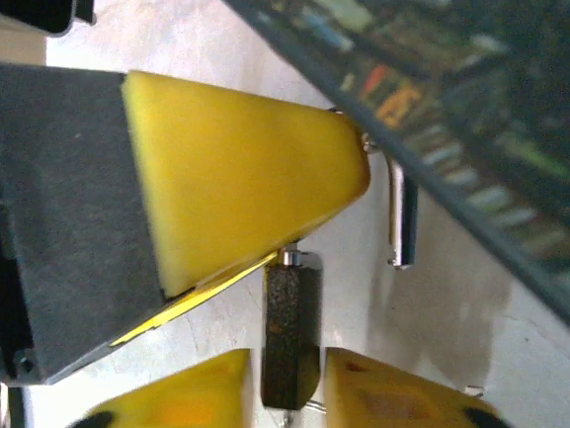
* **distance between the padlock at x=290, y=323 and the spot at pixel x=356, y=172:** 0.032 meters
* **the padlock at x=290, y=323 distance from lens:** 0.076 meters
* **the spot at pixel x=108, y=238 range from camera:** 0.059 meters
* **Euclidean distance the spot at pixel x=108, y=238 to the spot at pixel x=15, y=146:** 0.022 meters
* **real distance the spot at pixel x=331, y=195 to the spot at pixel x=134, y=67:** 0.218 meters
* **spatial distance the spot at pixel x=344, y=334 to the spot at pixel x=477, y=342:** 0.038 meters
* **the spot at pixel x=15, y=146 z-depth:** 0.062 meters
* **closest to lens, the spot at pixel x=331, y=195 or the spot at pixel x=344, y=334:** The spot at pixel x=331, y=195
